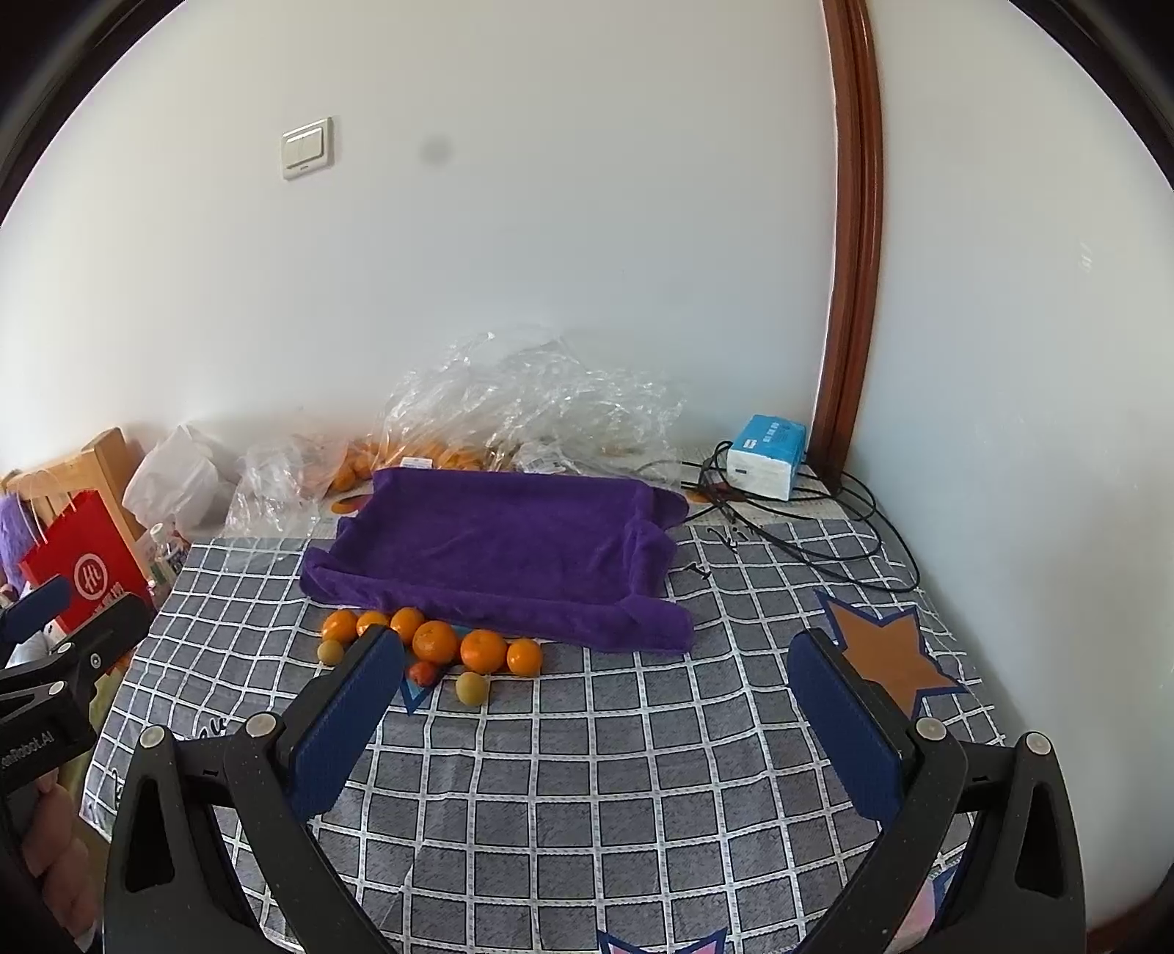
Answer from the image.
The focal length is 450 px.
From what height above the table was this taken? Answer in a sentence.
The lens's height over the table is 320 mm.
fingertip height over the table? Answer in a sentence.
The tool tip's height over the table is 217 mm.
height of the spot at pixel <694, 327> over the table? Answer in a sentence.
The spot at pixel <694, 327> is 173 mm above the table.
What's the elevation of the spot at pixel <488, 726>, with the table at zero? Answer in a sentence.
Measured up from the table, the spot at pixel <488, 726> is at 0 mm.
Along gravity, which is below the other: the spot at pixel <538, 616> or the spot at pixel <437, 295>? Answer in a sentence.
Of the spot at pixel <538, 616> and the spot at pixel <437, 295>, the spot at pixel <538, 616> is lower.
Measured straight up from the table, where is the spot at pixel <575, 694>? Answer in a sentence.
The spot at pixel <575, 694> is 0 mm above the table.
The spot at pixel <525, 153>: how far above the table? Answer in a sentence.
The spot at pixel <525, 153> is 433 mm above the table.
